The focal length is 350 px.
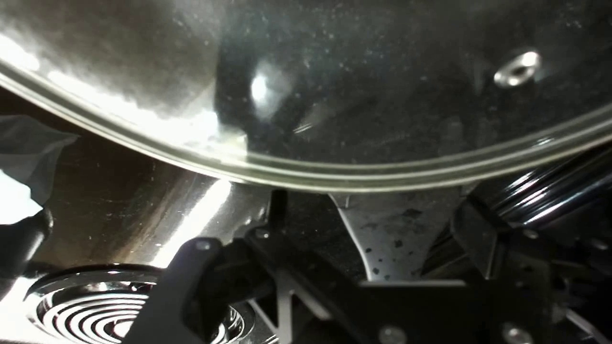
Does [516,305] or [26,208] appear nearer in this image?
[516,305]

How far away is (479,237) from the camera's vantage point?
13.8 centimetres

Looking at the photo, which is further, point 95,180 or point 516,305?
point 95,180

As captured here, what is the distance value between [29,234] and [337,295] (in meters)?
0.29

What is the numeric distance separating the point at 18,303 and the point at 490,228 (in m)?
0.43

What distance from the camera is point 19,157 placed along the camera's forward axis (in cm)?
21.3

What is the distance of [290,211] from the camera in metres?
0.27

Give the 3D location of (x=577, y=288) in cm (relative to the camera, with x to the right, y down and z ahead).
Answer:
(8.7, 3.7, 11.3)

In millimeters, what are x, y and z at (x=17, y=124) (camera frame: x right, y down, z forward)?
(-163, -27, 197)

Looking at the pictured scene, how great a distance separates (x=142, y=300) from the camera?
33.8 cm

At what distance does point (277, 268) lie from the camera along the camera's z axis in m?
0.10

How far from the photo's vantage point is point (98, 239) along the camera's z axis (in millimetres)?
281

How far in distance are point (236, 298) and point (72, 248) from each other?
0.794ft

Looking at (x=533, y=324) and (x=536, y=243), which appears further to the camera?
(x=536, y=243)

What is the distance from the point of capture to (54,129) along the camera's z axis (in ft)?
0.66

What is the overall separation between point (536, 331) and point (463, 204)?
0.09m

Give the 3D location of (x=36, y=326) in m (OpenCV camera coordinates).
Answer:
(-0.295, 0.166, 0.380)

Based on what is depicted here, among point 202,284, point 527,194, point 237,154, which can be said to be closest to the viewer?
point 202,284

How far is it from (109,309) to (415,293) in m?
0.36

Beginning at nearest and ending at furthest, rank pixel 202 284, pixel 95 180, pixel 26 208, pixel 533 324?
pixel 533 324 < pixel 202 284 < pixel 26 208 < pixel 95 180

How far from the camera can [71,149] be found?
8.34 inches

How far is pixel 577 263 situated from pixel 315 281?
88mm

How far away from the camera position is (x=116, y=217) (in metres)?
0.26
